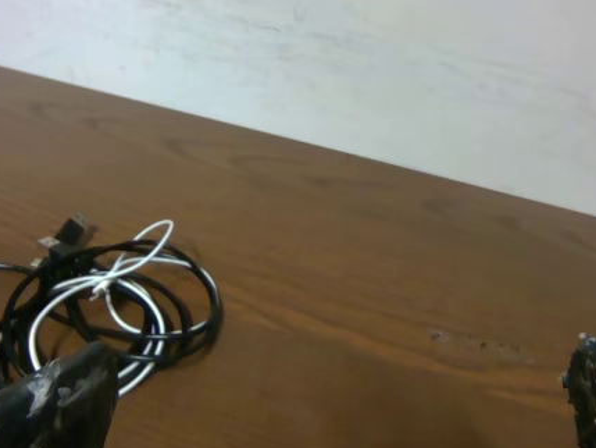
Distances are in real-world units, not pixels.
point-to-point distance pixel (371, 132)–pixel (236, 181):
19.8 centimeters
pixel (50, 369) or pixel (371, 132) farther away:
pixel (371, 132)
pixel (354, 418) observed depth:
27.4 centimeters
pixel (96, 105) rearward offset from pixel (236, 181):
13.2 centimeters
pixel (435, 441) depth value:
26.6 centimeters
